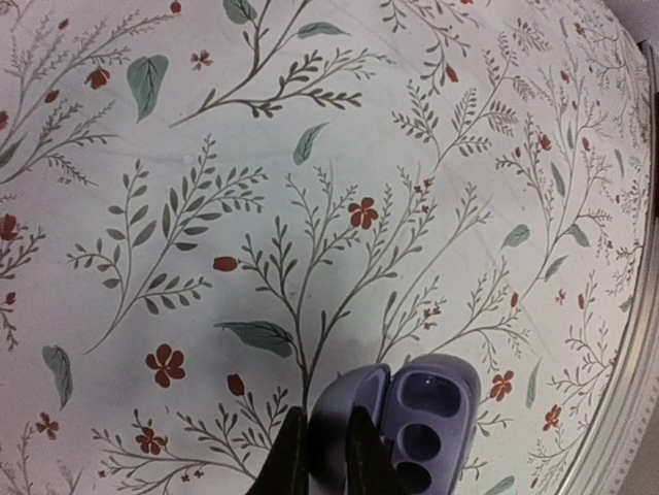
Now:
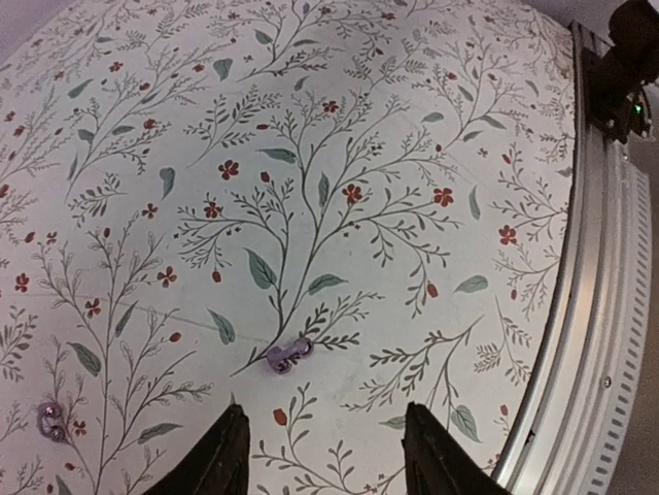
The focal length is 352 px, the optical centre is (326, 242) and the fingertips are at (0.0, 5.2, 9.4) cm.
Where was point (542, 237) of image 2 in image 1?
[582, 408]
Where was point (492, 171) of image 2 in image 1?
[564, 327]
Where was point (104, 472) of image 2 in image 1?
out of view
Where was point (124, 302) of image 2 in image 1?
out of view
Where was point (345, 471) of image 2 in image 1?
out of view
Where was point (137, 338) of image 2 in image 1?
out of view
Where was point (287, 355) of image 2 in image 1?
out of view
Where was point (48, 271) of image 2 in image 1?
out of view
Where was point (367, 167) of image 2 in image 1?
[411, 355]
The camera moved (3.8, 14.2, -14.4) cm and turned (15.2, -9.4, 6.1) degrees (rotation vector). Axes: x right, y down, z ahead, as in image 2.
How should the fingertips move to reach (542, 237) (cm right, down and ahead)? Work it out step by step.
Same point in image 1: (582, 408)
Lens distortion: too large to triangulate
Depth by eye ≈ 26.3 cm
Right of the camera ≈ 18.5 cm
Down from the camera ≈ -0.4 cm
Offset = (right, down, depth) - fingertips = (18.5, -0.4, 26.3) - (0.0, 5.2, 9.4) = (18.5, -5.6, 16.9) cm
Between the fingers? no
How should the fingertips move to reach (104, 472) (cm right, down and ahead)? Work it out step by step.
Same point in image 1: out of view, so can't triangulate
Depth by eye ≈ 16.9 cm
Right of the camera ≈ -15.0 cm
Down from the camera ≈ 15.5 cm
Offset = (right, down, depth) - fingertips = (-15.0, 15.5, 16.9) - (0.0, 5.2, 9.4) = (-15.0, 10.3, 7.5) cm
Between the fingers? no
